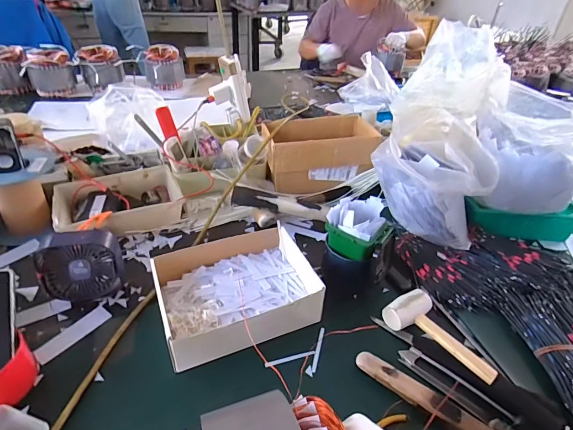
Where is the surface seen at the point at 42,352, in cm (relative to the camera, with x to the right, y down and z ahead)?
(-36.5, 20.6, 54.0)

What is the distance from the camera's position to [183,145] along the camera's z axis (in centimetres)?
91.4

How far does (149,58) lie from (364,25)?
4.373 ft

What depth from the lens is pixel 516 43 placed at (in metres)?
2.107

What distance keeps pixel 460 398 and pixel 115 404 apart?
0.481m

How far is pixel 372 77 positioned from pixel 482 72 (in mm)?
655

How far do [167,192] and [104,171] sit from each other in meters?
0.170

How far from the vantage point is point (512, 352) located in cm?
58.7

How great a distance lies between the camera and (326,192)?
94.2 cm

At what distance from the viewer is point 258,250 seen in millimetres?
694

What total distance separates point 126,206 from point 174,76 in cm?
93.3

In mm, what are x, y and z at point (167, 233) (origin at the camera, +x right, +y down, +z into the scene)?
(-262, 41, 789)

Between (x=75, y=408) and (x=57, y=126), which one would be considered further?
(x=57, y=126)

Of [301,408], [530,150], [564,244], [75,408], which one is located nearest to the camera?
[301,408]

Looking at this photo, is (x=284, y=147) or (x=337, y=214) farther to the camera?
(x=284, y=147)

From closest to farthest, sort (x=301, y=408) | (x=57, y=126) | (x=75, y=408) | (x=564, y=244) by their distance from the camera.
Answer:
(x=301, y=408)
(x=75, y=408)
(x=564, y=244)
(x=57, y=126)

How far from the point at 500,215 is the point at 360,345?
46.4 cm

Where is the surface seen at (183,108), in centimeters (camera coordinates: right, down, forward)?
(-41.3, -42.7, 143.9)

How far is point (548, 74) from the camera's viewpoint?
186.2 centimetres

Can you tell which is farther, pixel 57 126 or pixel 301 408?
pixel 57 126

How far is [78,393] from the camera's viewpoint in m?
0.492

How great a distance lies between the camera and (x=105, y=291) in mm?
633

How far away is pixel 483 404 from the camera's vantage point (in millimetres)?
504
